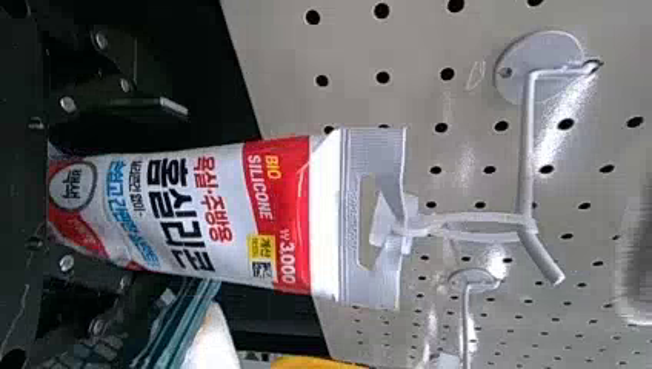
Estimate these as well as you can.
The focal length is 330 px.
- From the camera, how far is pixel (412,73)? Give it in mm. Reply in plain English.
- Pixel (412,73) appears at a camera distance of 153 millimeters.
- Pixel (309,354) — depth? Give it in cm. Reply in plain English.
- Pixel (309,354) is at a depth of 44.0 centimeters.
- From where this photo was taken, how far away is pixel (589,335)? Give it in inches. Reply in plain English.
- From where the picture was taken, pixel (589,335) is about 11.7 inches away.
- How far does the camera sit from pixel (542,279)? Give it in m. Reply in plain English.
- Pixel (542,279) is at a depth of 0.247 meters.
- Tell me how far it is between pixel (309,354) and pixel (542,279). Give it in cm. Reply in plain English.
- Straight-line distance, pixel (309,354) to pixel (542,279): 30.8 centimeters.
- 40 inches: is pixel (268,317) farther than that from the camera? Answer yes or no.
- No
